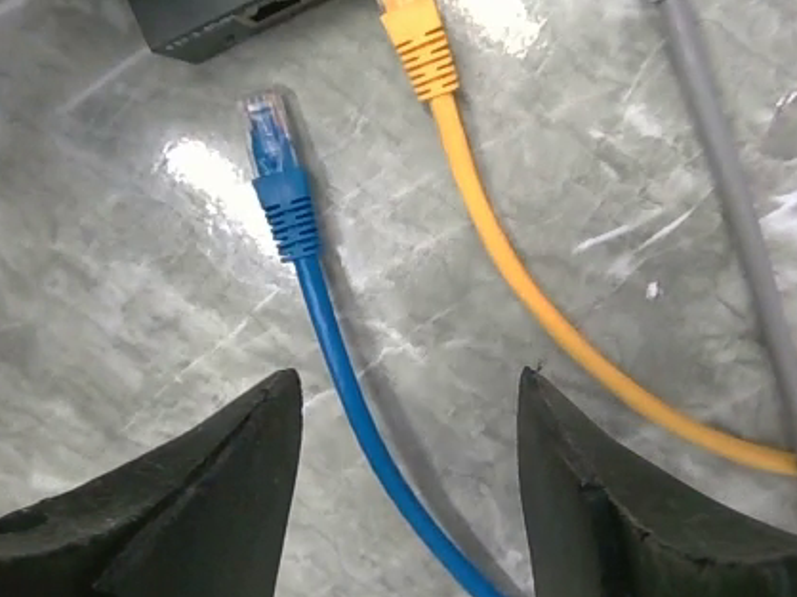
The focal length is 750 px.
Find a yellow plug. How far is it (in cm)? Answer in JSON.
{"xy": [410, 16], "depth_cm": 17.2}
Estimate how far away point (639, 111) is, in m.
0.186
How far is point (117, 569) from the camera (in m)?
0.065
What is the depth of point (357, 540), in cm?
21.7
